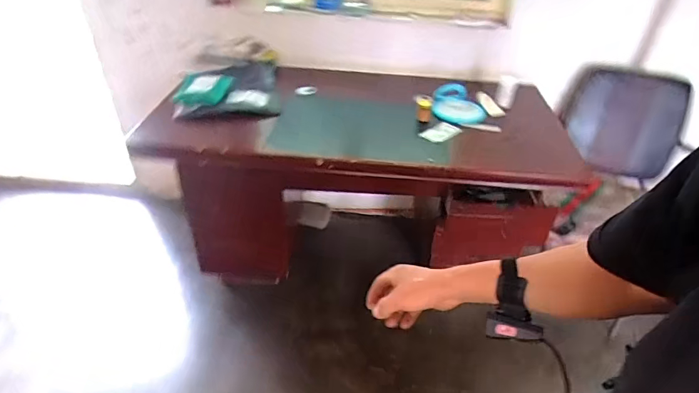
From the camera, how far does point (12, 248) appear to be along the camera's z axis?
1.899 metres

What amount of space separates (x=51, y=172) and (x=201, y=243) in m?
1.227

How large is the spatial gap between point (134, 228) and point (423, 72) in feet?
5.392

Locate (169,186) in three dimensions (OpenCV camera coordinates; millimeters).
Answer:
(-823, -41, 1997)

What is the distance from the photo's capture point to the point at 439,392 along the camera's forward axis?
4.604 feet

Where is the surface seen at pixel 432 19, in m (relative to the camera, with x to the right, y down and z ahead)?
(0.318, -0.674, 1.677)

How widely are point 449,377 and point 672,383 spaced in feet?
4.131

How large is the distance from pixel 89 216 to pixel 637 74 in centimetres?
245.7

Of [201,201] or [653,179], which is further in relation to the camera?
[653,179]

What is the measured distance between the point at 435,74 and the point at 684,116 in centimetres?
91.7

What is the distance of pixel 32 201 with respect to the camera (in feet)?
6.745

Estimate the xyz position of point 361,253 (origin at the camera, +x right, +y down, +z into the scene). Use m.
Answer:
(0.048, 0.230, 1.730)

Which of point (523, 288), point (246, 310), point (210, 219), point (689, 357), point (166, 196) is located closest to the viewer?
point (689, 357)

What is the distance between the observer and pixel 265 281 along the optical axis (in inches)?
69.43

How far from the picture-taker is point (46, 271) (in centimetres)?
197.4

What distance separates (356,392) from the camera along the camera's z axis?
4.642 ft

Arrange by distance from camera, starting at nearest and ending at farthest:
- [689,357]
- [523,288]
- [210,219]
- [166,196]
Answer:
[689,357] → [523,288] → [210,219] → [166,196]

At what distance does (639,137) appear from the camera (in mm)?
1614

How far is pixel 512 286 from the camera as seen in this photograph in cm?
53.3

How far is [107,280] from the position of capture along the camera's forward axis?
2153 mm

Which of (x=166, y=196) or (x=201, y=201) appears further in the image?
(x=166, y=196)

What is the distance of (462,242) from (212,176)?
918 millimetres

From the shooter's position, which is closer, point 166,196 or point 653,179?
point 653,179
